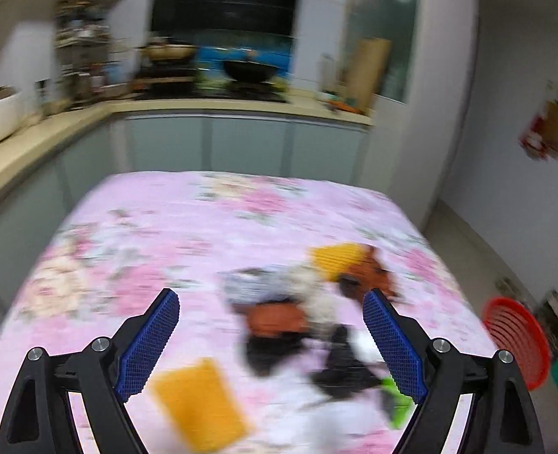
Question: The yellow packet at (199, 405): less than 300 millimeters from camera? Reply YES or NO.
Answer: YES.

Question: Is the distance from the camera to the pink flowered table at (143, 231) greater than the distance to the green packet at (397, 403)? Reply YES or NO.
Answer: YES.

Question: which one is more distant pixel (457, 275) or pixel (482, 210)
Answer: Pixel (482, 210).

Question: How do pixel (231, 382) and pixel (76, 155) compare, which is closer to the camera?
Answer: Pixel (231, 382).

